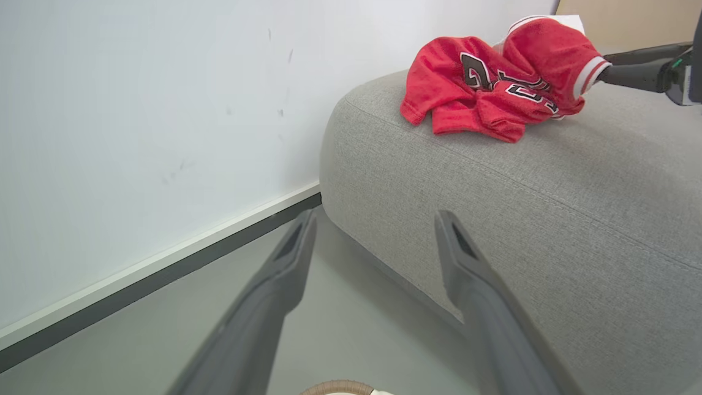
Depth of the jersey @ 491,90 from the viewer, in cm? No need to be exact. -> 33 centimeters.
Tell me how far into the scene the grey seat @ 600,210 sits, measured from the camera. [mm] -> 265 millimeters.
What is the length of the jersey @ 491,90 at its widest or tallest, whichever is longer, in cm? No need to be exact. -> 21 centimeters.
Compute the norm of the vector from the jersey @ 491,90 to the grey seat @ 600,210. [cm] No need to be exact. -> 17 centimeters.
